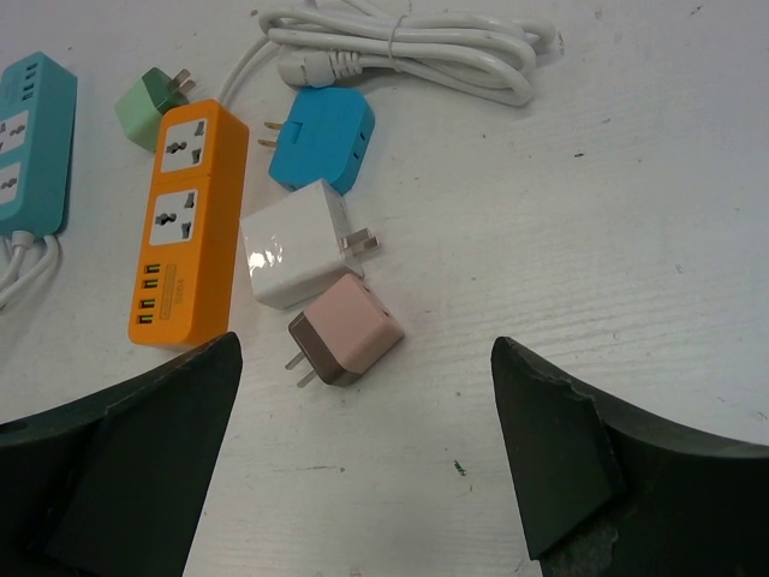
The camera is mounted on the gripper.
Measured from the gripper's fingertips, the farther of the rose-brown adapter located at (350,331) and the green adapter located at (150,107) is the green adapter.
The sideways direction that takes the gripper away from the blue adapter located at (322,137) is right.
The orange power strip is the target; the vertical direction the rose-brown adapter located at (350,331) needs to travel in the image is up.
direction to move the orange power strip to reach the rose-brown adapter located at (350,331), left or right: right
